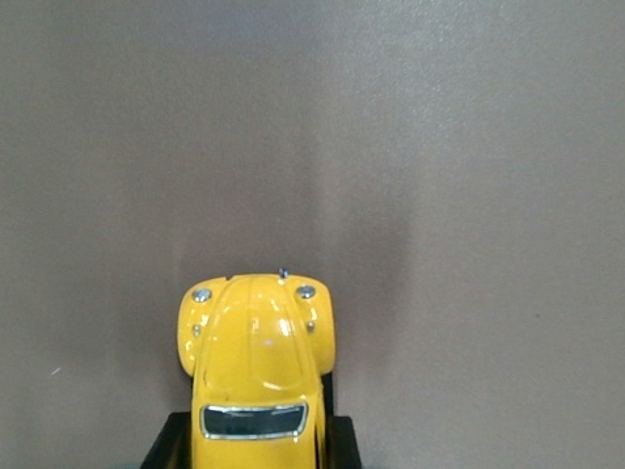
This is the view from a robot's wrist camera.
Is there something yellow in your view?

Yes, there is a yellow toy car in my view.

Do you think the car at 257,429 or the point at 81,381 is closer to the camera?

the car at 257,429

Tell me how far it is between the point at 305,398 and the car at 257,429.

15 mm

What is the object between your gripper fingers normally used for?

It is a toy car, normally used for play or display.

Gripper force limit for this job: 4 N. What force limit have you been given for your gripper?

My gripper force limit is 4 N.

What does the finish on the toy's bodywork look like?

It has a smooth, glossy finish that catches the light.

